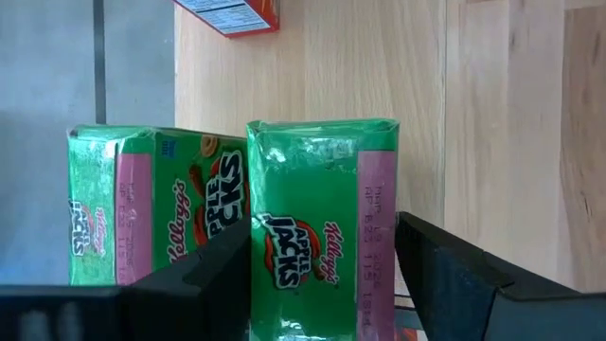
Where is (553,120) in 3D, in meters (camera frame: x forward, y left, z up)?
(0.288, -0.236, 0.050)

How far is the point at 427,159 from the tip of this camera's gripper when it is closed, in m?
0.104

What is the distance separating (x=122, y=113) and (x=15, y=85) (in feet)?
2.722

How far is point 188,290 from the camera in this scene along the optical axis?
0.182ft

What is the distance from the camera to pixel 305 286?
0.080 meters

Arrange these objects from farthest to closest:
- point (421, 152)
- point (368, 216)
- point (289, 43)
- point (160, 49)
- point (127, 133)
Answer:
point (160, 49), point (289, 43), point (421, 152), point (127, 133), point (368, 216)

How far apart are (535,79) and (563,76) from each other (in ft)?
0.074

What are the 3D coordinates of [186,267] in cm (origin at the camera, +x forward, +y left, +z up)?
(6.5, 2.5, -2.0)

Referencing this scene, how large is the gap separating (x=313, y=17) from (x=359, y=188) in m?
0.166

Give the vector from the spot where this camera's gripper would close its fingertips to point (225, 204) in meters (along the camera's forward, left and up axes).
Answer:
(0.033, 0.047, 0.005)

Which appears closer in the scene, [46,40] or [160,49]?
[160,49]

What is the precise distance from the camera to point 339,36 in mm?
200

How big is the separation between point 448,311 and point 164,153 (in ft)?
0.318

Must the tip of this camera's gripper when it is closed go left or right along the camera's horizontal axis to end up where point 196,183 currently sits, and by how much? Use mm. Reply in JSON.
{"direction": "left", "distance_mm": 53}

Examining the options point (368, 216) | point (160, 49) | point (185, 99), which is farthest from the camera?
point (160, 49)

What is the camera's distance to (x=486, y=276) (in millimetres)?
62

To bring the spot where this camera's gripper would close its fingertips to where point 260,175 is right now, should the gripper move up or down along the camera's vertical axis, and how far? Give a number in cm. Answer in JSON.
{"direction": "up", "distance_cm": 1.8}

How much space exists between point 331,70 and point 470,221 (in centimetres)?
22.1

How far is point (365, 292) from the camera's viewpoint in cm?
8.0

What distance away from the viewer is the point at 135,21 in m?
1.497

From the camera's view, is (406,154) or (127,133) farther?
(406,154)

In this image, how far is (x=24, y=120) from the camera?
1.771 meters

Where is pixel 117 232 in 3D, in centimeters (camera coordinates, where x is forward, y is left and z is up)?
(10.0, 6.2, -2.0)

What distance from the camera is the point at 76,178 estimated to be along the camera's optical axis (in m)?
0.105

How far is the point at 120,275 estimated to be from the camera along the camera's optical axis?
0.329ft

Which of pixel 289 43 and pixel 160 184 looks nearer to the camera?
pixel 160 184

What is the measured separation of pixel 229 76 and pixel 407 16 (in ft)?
0.415
